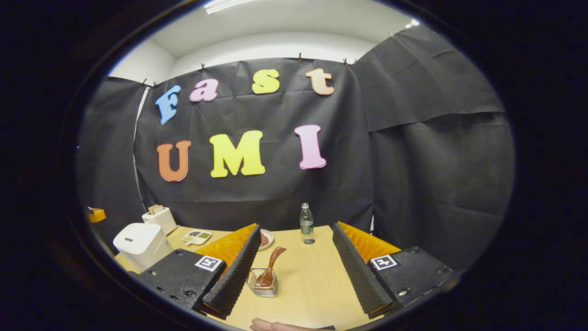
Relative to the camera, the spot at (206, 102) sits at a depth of 0.786 m.
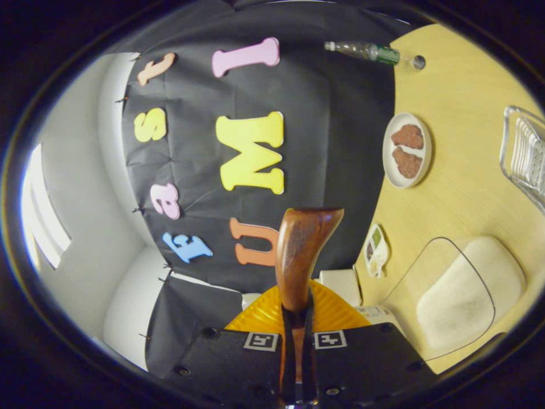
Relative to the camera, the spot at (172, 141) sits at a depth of 0.733 m.
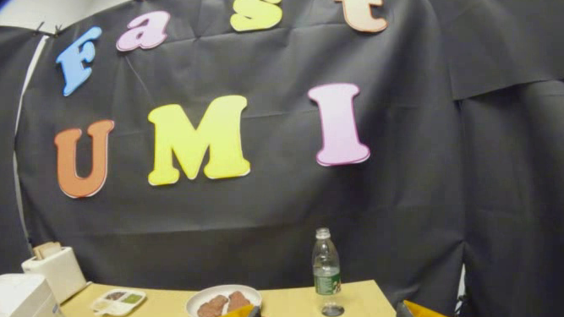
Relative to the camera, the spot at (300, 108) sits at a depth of 0.849 m.
